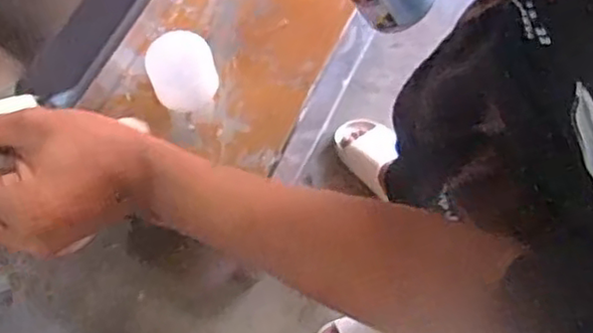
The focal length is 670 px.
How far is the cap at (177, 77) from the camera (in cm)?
66.7
